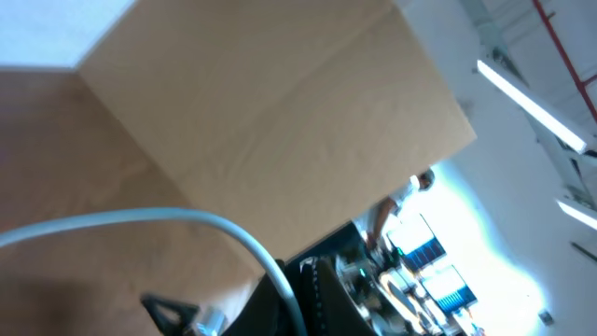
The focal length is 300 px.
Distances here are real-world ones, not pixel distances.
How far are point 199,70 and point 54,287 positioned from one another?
22.06 inches

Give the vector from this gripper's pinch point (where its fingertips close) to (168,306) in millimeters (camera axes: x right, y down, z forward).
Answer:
(-179, 154, 314)

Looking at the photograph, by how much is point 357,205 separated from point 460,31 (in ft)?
9.541

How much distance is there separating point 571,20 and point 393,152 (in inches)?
119.69

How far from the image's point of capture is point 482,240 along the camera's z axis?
3.501 meters

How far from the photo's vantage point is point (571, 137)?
8.197ft

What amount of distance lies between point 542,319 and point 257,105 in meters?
4.737

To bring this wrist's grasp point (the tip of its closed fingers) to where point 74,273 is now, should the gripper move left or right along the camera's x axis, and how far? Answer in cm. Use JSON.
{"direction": "left", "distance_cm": 38.7}

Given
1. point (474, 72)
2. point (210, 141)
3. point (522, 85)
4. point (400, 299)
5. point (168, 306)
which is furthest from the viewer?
point (474, 72)

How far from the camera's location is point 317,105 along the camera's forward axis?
0.805 metres

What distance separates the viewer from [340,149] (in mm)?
841

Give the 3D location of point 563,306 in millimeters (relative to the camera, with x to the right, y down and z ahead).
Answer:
(3215, 1683, 3665)

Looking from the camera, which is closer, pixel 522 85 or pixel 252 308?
pixel 252 308

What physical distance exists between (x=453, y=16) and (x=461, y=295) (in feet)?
8.832

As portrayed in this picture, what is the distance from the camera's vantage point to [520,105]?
2905 millimetres

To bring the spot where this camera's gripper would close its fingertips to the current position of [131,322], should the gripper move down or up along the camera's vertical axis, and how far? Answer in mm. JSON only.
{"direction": "down", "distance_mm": 247}

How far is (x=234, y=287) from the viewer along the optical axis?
0.853 meters

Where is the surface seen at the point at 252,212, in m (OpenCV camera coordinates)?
(-0.145, 0.131, 0.914)

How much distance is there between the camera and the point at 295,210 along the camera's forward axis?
90.6 centimetres

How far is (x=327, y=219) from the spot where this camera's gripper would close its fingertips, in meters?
0.831

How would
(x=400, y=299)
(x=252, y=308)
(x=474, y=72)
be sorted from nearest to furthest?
(x=252, y=308) → (x=400, y=299) → (x=474, y=72)

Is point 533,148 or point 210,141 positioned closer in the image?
point 210,141

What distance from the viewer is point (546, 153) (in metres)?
3.201

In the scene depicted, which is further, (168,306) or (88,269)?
(88,269)

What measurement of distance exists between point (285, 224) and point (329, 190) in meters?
0.171

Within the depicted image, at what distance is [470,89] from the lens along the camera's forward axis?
10.188 feet

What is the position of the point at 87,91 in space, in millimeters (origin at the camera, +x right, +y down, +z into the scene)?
(-570, -208, 801)
